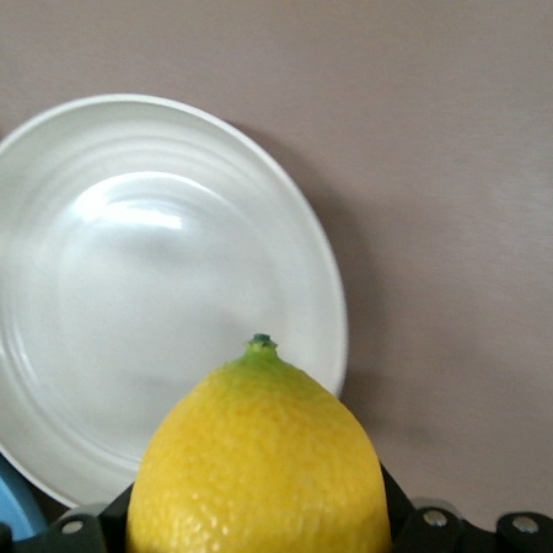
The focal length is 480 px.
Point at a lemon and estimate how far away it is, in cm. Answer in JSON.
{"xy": [261, 487], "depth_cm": 9.6}
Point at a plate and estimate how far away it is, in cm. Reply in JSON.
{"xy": [129, 237], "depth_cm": 22.7}
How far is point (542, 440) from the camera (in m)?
0.21
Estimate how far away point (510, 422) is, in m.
0.21
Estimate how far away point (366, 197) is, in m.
0.21
